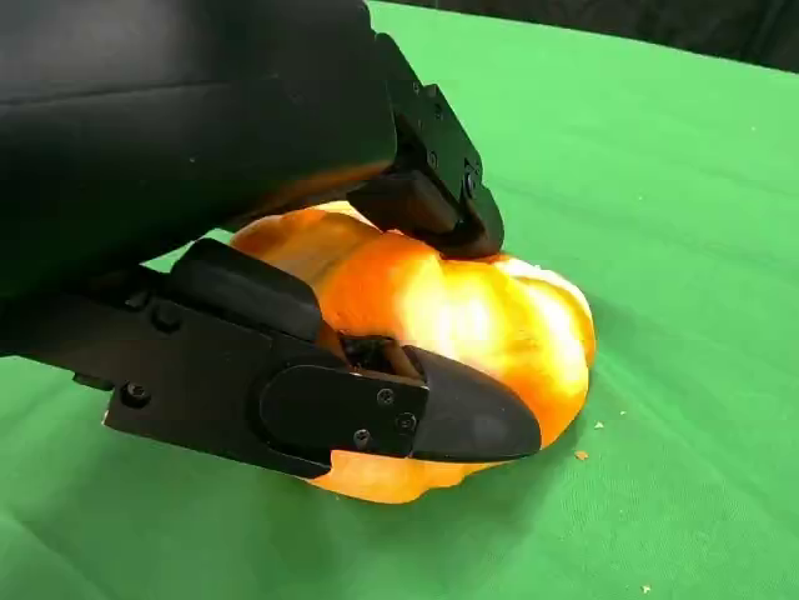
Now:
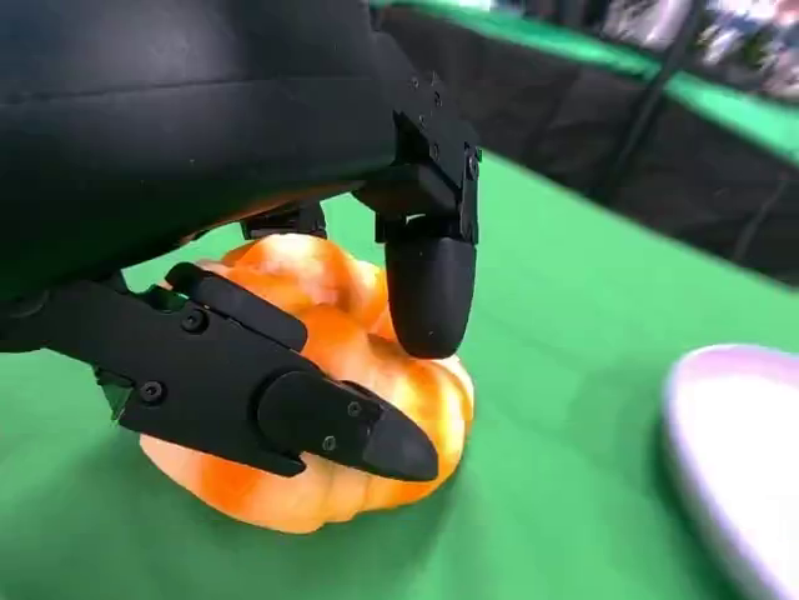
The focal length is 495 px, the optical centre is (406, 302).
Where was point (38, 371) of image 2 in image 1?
hidden
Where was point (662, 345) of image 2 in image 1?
out of view
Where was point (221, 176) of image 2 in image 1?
on the gripper
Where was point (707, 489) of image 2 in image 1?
out of view
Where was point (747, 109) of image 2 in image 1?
out of view
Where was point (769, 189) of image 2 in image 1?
out of view
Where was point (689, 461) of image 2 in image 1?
out of view
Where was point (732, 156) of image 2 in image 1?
out of view
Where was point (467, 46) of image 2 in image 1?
out of view
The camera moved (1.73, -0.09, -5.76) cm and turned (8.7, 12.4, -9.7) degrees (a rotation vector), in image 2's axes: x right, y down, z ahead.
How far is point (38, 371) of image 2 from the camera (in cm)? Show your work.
Match in image 1: hidden, so can't triangulate
Estimated depth ≈ 16.9 cm
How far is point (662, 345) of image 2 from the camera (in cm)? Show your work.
Match in image 1: out of view, so can't triangulate
Estimated depth ≈ 29.2 cm
